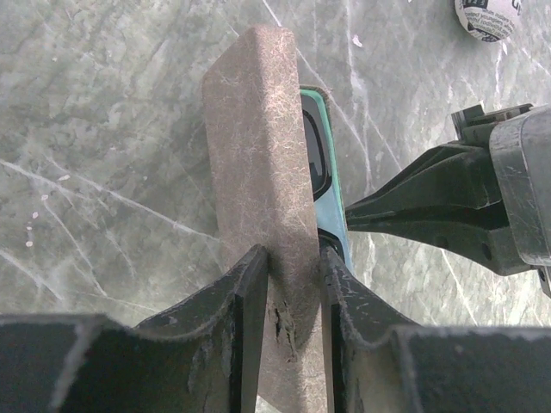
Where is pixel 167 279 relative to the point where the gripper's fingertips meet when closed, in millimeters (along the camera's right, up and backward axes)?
(-65, -20, -53)

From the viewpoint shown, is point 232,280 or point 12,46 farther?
point 12,46

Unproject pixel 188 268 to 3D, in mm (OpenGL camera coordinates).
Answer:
(-47, -34, -207)

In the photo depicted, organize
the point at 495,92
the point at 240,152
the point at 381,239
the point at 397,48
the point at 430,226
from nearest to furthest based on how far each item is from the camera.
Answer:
the point at 240,152, the point at 430,226, the point at 381,239, the point at 397,48, the point at 495,92

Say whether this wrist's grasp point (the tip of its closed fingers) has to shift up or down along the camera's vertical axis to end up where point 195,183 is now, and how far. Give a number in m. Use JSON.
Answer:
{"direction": "up", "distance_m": 0.031}

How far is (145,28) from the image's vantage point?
20.7 cm

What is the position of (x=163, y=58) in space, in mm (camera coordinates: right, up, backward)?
(-61, 81, -210)

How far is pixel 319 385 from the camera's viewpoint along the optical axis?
5.64 inches

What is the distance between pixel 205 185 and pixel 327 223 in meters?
0.074

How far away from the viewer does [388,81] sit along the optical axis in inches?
11.09

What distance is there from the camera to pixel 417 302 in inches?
10.97

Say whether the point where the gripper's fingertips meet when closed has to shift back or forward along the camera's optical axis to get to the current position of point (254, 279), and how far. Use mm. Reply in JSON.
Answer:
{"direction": "back", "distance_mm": 40}

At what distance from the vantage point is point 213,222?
0.706 feet

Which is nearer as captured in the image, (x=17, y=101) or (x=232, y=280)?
(x=232, y=280)

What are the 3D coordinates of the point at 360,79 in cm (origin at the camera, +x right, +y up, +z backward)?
(6.3, 9.4, -27.0)

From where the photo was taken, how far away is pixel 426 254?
286mm

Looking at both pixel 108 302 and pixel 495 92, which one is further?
pixel 495 92

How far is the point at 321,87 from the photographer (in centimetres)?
25.4

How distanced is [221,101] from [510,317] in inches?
12.91

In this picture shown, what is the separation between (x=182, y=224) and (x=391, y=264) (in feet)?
0.502

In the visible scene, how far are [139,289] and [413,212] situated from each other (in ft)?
0.488

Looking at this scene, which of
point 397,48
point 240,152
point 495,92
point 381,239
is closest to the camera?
point 240,152

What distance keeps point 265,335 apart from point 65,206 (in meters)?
0.113

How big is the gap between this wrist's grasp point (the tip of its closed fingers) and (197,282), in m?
0.082

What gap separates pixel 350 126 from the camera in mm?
262

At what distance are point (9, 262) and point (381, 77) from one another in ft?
0.843

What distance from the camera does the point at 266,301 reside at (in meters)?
0.147
